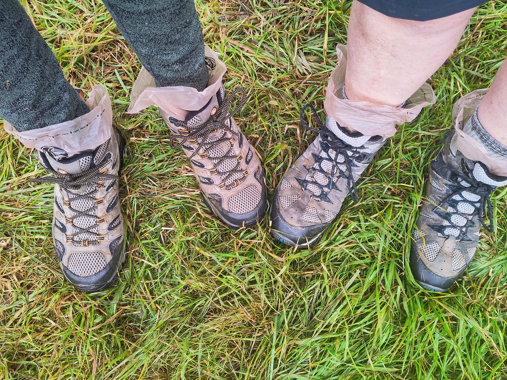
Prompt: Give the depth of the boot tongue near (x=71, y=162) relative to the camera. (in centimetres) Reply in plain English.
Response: 54.8 cm.

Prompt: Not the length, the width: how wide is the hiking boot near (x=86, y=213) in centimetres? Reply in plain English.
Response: Best guess: 10.8 cm.

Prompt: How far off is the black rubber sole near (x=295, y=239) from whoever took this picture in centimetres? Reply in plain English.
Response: Depth: 62.4 cm.

